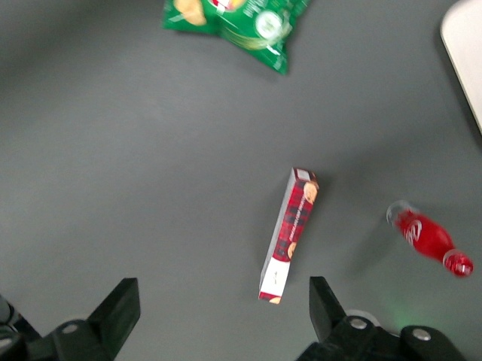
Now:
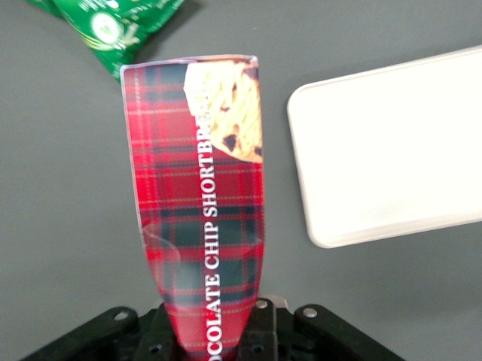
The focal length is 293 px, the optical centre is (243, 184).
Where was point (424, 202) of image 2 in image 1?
out of view
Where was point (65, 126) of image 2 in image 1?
[228, 128]
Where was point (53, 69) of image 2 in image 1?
[207, 81]
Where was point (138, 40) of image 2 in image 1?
[290, 26]
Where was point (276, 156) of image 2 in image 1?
[430, 94]
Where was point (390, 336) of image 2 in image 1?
out of view
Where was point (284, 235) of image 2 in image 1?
[452, 166]
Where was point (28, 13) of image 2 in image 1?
[178, 39]
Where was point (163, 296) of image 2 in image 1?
moved
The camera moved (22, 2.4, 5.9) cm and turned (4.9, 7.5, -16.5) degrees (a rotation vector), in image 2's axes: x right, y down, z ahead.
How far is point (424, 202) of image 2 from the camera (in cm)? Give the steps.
Match in image 1: out of view, so can't triangulate
Depth: about 47.9 cm
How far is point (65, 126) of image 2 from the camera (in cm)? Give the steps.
Match in image 1: (228, 128)
Lens distortion: small
With the camera's turn undone = (228, 128) rotated by (-4.9, -7.5, 16.5) degrees = (203, 145)
Disparity in x = 203 - 65 = 138 px
Pixels from centre = 203 - 243 = -40 px
Depth = (focal length * move right - pixels from centre * move ahead) / disparity = (293 * 22 - (-40) * 5.9) / 138 = (6446 - (-236)) / 138 = 6682 / 138 = 48.4 cm
